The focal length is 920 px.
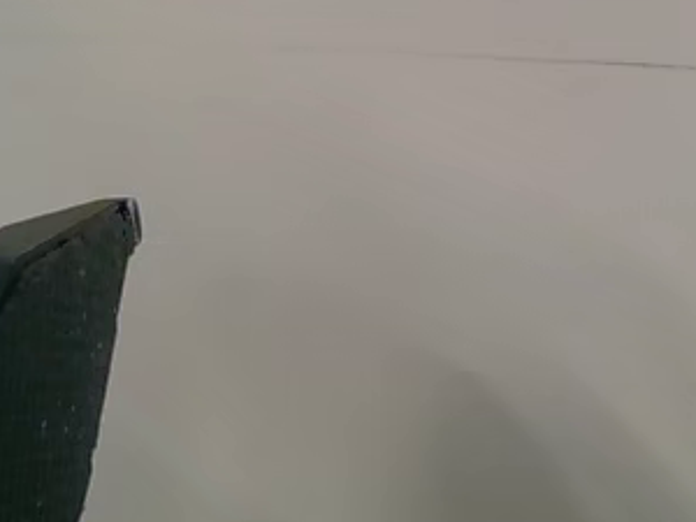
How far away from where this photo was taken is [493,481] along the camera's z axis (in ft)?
0.476

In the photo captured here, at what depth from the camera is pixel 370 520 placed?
0.140 m

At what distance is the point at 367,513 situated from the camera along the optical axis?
0.141 m

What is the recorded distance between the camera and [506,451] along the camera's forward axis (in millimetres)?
150

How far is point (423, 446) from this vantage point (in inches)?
5.98

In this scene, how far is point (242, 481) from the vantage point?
0.478ft
